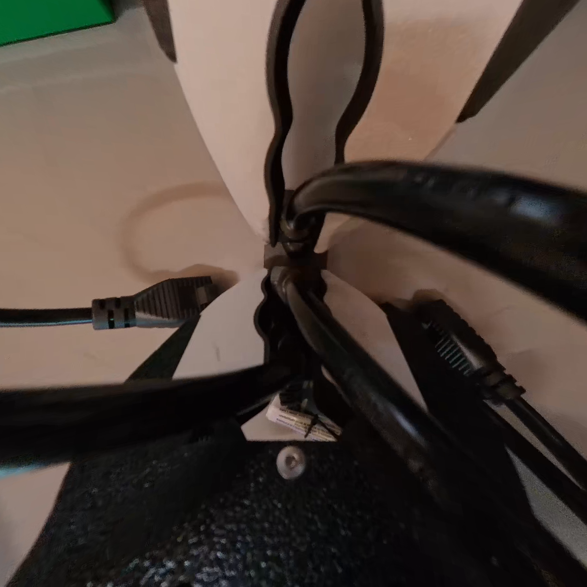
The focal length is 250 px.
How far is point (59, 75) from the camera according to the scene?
15.3 cm

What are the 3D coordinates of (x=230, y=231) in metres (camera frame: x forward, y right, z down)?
(0.170, -0.043, -0.043)

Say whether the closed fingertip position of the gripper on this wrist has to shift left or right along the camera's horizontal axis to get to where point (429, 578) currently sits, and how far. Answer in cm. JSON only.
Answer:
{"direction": "right", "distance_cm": 2.1}

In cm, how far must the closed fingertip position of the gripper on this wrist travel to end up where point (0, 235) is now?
20.5

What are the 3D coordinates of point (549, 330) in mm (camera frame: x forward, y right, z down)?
(179, 186, 27)

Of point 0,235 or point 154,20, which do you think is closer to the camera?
point 154,20

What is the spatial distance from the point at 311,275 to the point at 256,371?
0.062m

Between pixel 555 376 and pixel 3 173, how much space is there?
414 millimetres

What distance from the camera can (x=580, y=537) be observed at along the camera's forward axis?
0.683 feet

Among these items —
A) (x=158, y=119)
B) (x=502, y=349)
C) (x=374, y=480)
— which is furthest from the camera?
(x=502, y=349)

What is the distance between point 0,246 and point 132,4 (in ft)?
0.582

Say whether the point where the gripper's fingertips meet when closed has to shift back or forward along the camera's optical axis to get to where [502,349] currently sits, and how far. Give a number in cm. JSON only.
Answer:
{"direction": "forward", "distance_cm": 3.9}

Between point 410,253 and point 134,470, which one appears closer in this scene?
point 134,470

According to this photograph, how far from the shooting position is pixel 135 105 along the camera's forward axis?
0.514 ft

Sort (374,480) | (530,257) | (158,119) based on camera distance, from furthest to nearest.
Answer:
(158,119)
(374,480)
(530,257)

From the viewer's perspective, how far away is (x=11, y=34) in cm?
14.5

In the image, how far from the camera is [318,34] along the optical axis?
0.490 feet

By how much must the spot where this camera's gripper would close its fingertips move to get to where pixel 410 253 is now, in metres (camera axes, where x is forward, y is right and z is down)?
(0.028, 0.082, -0.017)

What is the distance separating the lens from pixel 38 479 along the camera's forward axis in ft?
0.661

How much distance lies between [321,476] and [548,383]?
235mm

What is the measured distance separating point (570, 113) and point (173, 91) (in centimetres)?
25.1

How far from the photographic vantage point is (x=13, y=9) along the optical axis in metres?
0.131

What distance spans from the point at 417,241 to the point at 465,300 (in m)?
0.056

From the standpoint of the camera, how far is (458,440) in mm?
57

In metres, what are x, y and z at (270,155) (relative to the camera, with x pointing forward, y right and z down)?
(0.070, -0.007, -0.039)

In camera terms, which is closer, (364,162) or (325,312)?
(364,162)

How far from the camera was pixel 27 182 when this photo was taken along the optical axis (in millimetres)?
164
